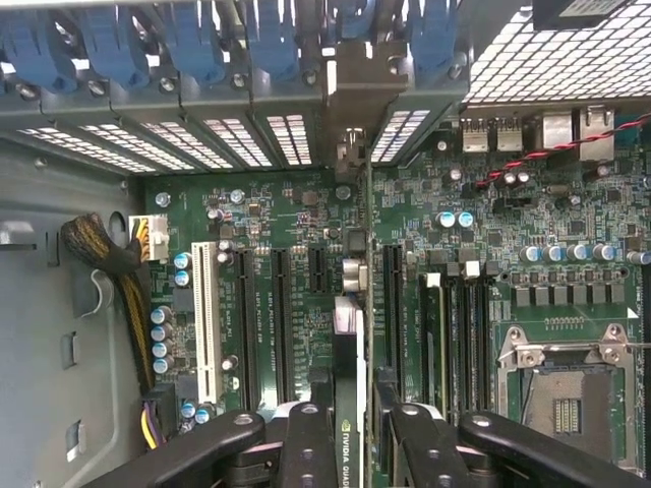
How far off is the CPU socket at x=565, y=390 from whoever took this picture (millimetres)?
219
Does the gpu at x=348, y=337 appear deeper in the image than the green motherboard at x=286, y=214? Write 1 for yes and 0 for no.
0
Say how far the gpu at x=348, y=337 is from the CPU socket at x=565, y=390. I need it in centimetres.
15.2
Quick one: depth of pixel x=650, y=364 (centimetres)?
22.0
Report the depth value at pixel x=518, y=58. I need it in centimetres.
13.7
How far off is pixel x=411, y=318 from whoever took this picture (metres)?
0.221
